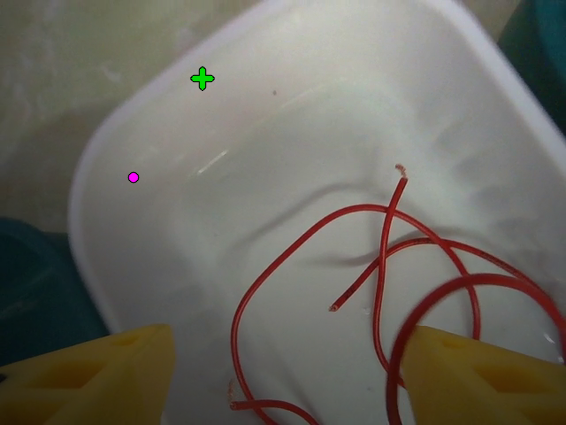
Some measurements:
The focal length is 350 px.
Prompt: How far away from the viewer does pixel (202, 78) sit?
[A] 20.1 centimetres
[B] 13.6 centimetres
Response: B

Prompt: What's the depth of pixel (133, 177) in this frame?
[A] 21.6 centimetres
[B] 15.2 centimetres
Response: B

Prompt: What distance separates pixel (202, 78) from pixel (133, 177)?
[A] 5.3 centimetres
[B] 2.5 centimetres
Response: A

